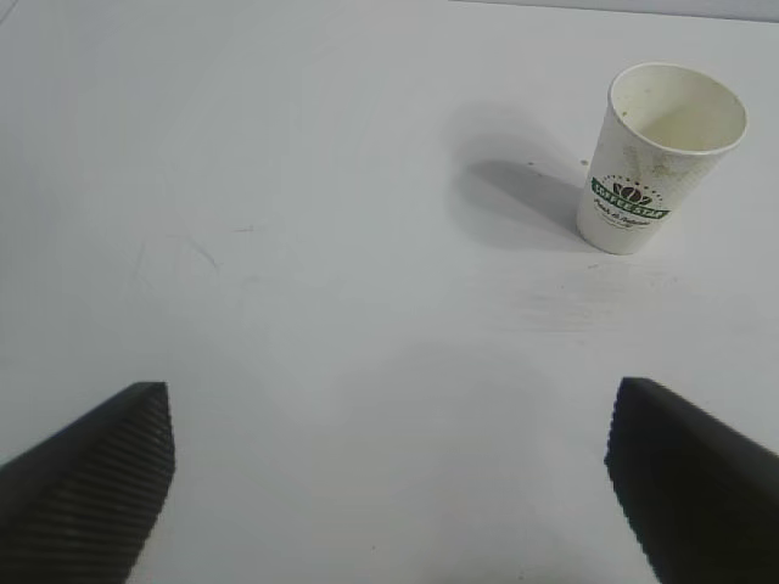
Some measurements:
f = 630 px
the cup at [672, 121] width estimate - 2.8 inches
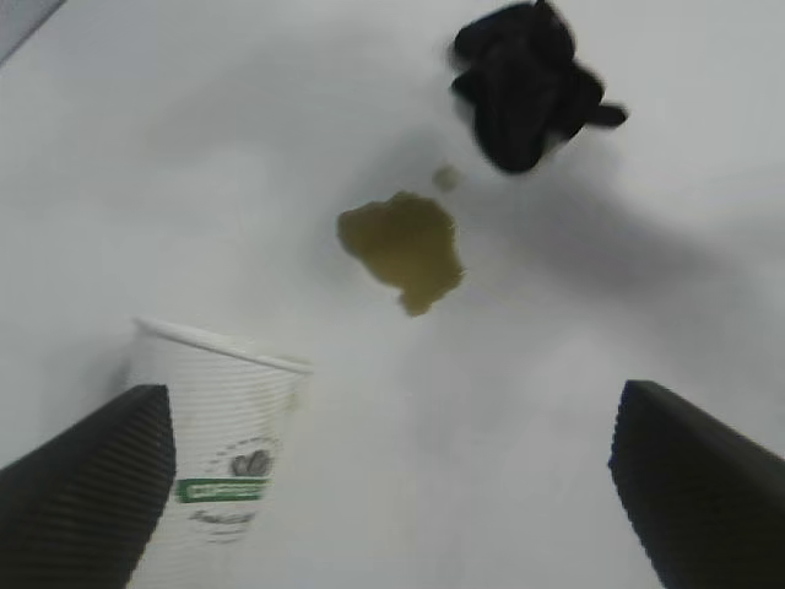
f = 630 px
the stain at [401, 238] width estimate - 2.7 inches
